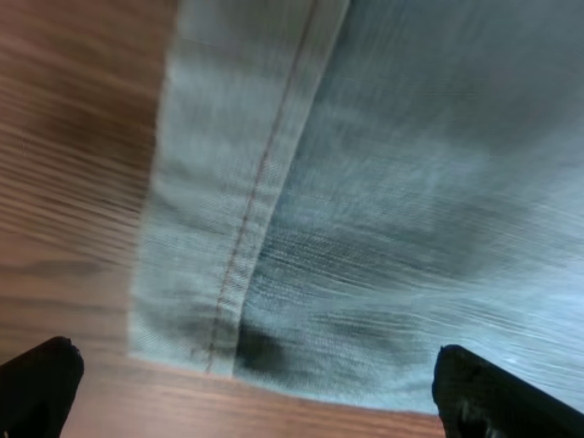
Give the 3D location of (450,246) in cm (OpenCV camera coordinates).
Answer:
(4.7, 0.8, 12.1)

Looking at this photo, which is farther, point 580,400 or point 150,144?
point 580,400

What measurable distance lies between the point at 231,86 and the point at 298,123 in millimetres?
19

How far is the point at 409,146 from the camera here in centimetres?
10.4

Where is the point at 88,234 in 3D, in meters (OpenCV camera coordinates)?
(-0.063, 0.005, 0.117)

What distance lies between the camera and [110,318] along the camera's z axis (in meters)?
0.136

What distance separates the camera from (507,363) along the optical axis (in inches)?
5.87

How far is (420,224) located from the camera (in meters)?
0.117

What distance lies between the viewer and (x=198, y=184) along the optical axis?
10.9 centimetres

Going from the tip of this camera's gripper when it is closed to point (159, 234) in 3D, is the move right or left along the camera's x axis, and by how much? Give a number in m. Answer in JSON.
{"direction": "left", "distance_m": 0.031}

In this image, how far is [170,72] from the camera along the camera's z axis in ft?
0.303

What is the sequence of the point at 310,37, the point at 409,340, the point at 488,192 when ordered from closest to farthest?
the point at 310,37
the point at 488,192
the point at 409,340

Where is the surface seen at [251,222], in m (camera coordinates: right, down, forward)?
(-0.012, 0.001, 0.116)

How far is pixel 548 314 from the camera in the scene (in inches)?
5.36

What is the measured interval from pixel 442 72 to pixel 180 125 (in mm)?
64

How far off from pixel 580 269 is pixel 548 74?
0.209 feet

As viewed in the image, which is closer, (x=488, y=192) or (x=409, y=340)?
(x=488, y=192)

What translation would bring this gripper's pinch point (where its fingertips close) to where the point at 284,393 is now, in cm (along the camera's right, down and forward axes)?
(0.6, 3.7, 6.5)

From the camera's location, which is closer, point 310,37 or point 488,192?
point 310,37

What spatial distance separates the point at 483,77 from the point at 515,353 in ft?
0.333

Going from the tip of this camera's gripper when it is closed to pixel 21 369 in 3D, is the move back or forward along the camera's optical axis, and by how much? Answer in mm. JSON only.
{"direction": "back", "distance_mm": 25}

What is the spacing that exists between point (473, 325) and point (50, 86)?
14.7 centimetres

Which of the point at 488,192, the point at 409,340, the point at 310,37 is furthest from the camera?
the point at 409,340

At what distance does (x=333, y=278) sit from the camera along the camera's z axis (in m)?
0.127

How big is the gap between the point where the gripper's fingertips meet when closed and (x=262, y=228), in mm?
38

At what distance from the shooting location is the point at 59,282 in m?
0.127
